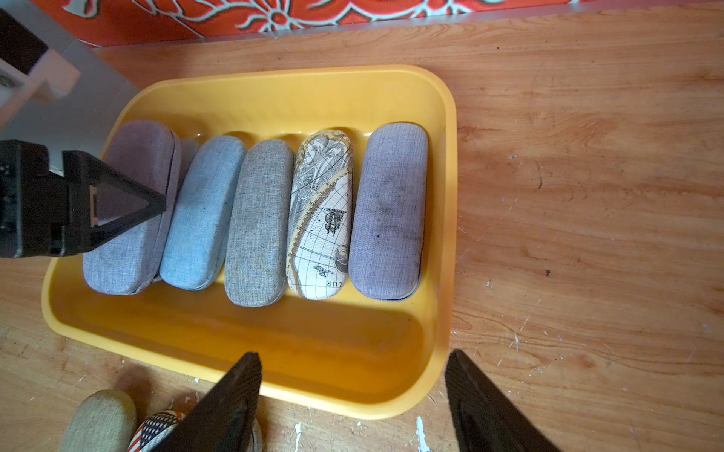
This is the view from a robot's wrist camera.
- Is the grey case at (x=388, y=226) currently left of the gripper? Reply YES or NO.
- NO
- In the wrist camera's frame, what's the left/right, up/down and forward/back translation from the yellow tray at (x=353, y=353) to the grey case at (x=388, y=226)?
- right by 30 mm, then up by 104 mm, then back by 9 mm
